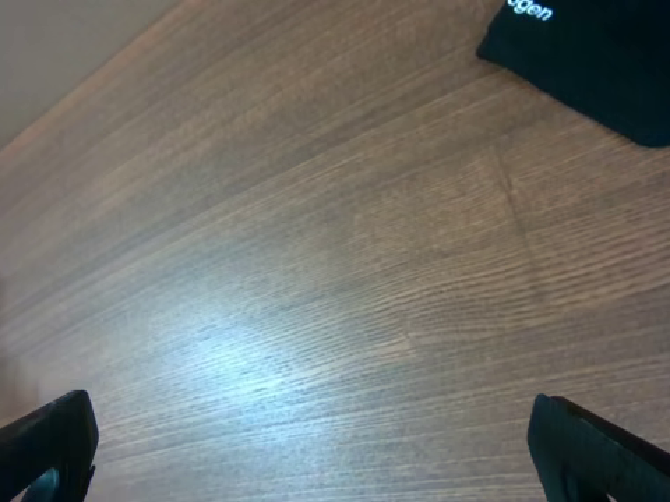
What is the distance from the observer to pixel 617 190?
0.227 metres

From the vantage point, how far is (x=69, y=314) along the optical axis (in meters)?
0.414

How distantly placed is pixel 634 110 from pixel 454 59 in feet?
0.351

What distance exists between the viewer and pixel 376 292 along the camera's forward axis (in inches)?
10.84

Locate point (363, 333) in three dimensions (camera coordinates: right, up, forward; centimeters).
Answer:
(1.7, -5.0, 27.4)

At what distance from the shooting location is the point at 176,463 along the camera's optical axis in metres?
0.319

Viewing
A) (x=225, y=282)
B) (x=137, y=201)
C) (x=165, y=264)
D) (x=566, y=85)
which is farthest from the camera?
(x=137, y=201)

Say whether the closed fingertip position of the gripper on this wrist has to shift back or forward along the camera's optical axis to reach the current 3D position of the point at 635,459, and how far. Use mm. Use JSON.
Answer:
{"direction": "back", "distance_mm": 28}

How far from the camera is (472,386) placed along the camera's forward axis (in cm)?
23.9

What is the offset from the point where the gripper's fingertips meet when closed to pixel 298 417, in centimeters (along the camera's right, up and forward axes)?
(-2.0, -7.0, 18.8)

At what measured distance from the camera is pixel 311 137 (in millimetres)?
323

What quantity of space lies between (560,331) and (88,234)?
15.86 inches

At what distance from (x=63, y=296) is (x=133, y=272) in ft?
0.321

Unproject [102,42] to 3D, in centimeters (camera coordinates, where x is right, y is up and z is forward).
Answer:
(-23.8, 21.4, 45.2)

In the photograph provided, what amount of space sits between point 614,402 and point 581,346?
2.7 cm

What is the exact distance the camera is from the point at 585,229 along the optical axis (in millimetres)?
230

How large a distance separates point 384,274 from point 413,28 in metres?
0.167

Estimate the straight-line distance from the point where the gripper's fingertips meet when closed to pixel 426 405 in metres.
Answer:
0.169

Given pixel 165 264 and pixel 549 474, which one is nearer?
pixel 549 474

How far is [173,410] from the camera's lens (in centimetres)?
33.0

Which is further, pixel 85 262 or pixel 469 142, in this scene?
pixel 85 262

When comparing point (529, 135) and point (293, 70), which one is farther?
point (293, 70)

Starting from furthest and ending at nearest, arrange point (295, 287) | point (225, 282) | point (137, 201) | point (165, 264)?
1. point (137, 201)
2. point (165, 264)
3. point (225, 282)
4. point (295, 287)

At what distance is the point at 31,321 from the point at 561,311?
47.0 cm

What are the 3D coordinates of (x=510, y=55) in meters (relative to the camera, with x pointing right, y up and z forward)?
(0.098, 0.110, 0.255)

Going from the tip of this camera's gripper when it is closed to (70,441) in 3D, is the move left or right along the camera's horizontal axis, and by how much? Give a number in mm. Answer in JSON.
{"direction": "left", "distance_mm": 47}

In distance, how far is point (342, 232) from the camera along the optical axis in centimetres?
29.5
